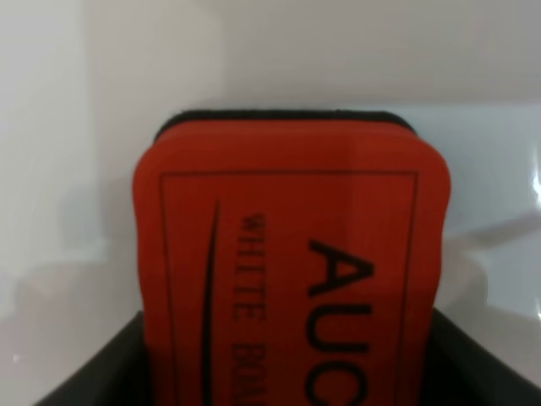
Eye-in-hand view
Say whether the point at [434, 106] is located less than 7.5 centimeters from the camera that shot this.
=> No
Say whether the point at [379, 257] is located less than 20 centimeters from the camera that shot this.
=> Yes
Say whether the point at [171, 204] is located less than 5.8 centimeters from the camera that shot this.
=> No
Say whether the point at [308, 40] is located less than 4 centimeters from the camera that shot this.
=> No
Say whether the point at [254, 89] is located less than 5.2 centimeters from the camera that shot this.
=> No
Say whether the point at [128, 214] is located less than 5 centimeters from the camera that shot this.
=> No
